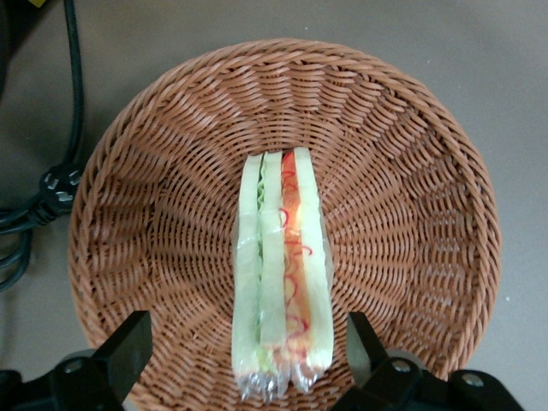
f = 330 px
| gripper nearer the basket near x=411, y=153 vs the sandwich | the sandwich |
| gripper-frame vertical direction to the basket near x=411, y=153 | up |
